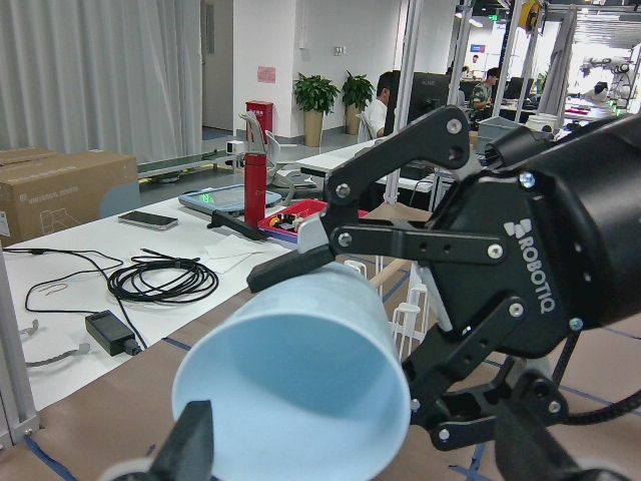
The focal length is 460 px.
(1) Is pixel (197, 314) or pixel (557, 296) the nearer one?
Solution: Pixel (557, 296).
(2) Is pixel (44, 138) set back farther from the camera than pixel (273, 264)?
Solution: Yes.
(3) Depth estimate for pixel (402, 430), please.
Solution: 6.2 in.
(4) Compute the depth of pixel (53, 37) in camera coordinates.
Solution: 131.3 in.
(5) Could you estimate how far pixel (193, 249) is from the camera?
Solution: 48.6 in.
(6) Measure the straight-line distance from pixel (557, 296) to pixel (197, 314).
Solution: 33.1 in.
